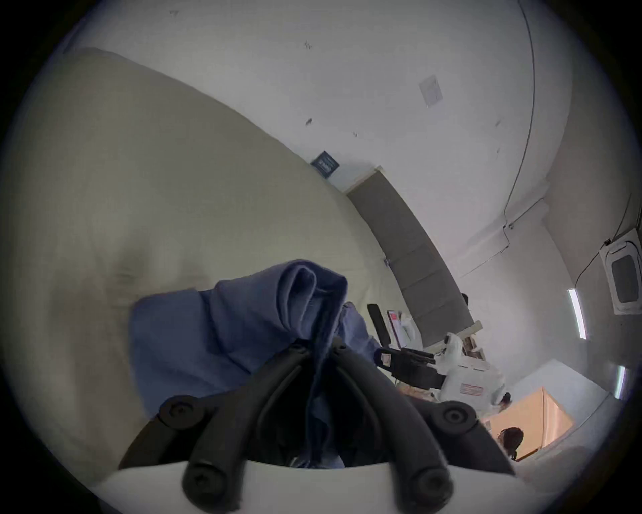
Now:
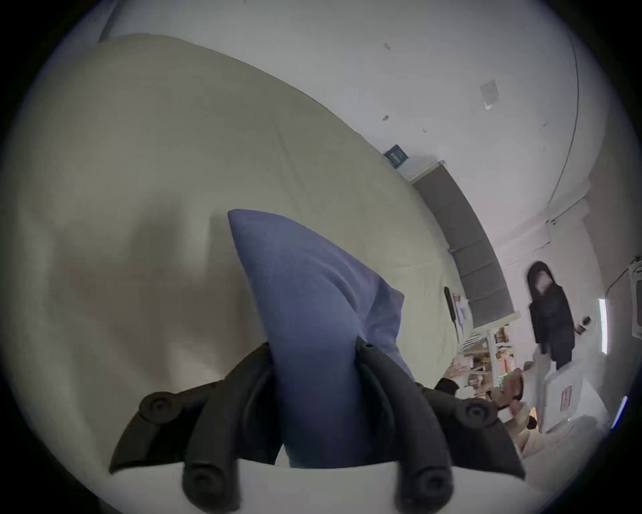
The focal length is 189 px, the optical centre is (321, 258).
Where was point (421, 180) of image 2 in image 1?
[356, 189]
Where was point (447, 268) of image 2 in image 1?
[379, 281]
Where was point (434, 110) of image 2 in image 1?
[365, 111]
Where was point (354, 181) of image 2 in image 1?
[215, 179]
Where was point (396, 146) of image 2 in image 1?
[324, 152]
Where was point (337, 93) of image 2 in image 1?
[253, 96]
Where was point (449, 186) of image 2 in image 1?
[385, 193]
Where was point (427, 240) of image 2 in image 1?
[348, 251]
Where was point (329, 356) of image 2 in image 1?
moved
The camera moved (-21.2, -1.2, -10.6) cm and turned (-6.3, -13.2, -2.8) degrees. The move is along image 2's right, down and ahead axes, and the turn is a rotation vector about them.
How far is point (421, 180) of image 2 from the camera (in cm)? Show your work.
In image 1: (356, 189)
Lens distortion: too large to triangulate
Depth by eye: about 122.7 cm
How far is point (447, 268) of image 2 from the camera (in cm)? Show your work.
In image 1: (379, 281)
Lens distortion: too large to triangulate
Depth by eye: about 83.0 cm
